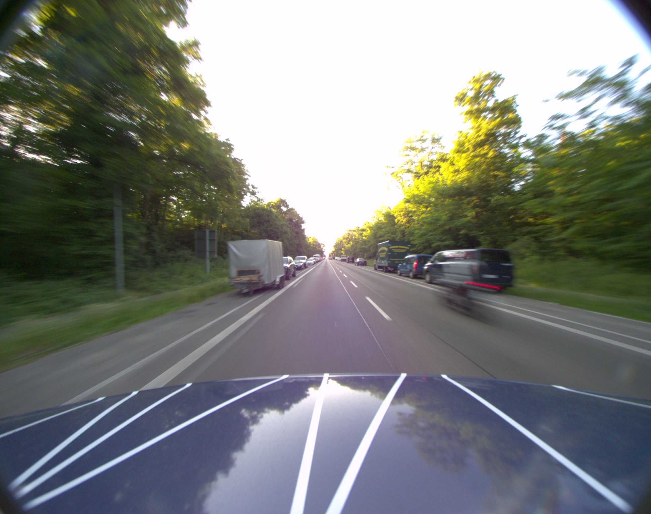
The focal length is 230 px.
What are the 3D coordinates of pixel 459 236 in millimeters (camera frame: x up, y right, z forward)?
(2564, 14812, 25507)

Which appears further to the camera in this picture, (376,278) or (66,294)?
(376,278)

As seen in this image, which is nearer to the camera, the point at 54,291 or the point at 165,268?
the point at 54,291

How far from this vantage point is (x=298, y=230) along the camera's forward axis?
217 feet

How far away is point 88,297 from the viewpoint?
30.6 feet

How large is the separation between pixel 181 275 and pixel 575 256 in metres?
27.7

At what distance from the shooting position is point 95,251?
1037cm

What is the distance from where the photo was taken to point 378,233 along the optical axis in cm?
4704

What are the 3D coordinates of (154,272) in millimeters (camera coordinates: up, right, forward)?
(-905, -11624, 15384)

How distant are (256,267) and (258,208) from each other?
31.0m

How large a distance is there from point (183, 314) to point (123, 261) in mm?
6879

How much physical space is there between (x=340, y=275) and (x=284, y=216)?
4564cm

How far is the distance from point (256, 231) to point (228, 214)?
8.62 m

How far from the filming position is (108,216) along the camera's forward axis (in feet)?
40.2

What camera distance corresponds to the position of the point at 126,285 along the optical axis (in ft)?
42.4

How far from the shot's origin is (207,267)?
19.3 meters

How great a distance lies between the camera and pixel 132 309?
687cm

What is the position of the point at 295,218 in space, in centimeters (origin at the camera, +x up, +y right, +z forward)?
(1160, -891, 6521)

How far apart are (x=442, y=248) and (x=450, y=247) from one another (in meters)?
1.57

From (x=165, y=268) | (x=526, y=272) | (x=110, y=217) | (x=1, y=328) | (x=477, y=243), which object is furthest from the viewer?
(x=477, y=243)

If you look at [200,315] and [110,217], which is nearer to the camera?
[200,315]

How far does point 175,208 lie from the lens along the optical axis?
2335cm

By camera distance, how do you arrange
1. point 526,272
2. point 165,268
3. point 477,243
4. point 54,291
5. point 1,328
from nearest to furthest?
1. point 1,328
2. point 54,291
3. point 526,272
4. point 165,268
5. point 477,243
